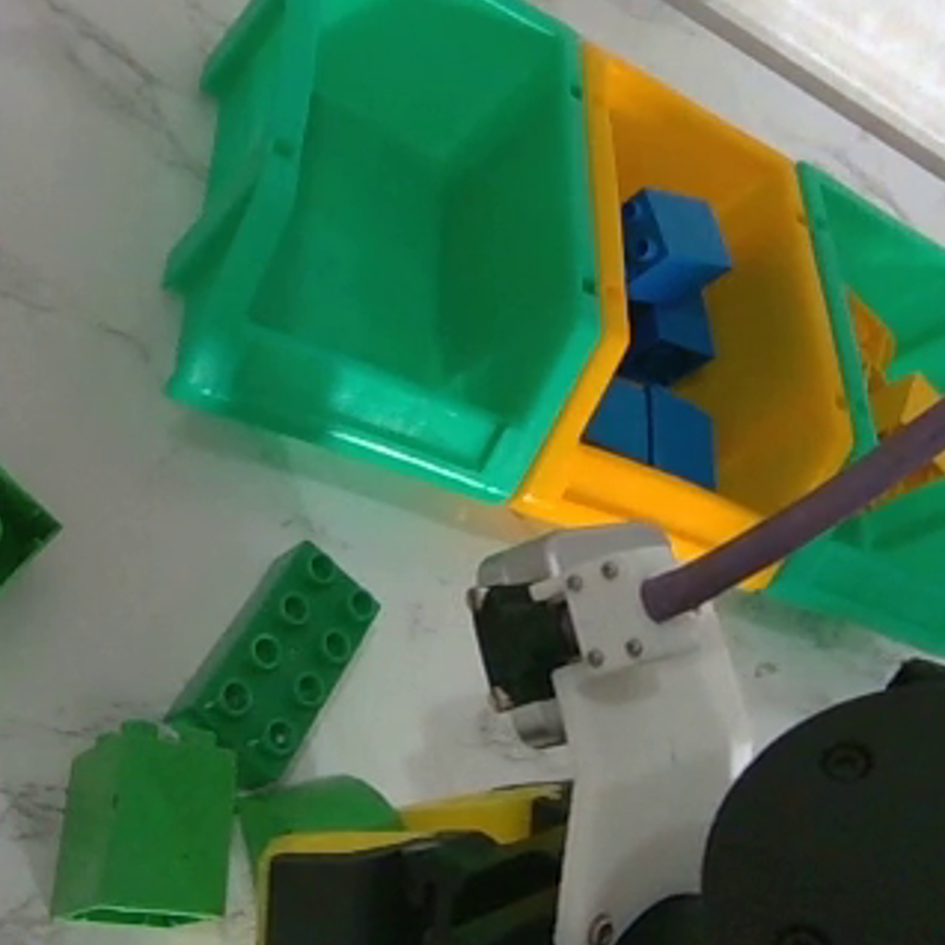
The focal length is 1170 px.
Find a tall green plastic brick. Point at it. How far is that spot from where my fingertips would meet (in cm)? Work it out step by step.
Where the fingertips would meet: at (394, 708), depth ~ 9.5 cm
Tall green plastic brick: at (141, 824), depth ~ 26.7 cm
Ahead = object depth - fingertip depth = 26.7 - 9.5 = 17.2 cm
Right of the fingertips ~ -5.7 cm
Down from the fingertips ~ 8.1 cm
Total distance = sqrt(ahead**2 + right**2 + down**2) = sqrt(17.2**2 + (-5.7)**2 + 8.1**2) = 19.8 cm
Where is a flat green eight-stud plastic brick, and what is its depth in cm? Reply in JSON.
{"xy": [274, 658], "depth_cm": 31.7}
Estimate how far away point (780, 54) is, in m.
0.73
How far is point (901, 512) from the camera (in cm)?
52.0
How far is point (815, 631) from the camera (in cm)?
48.9
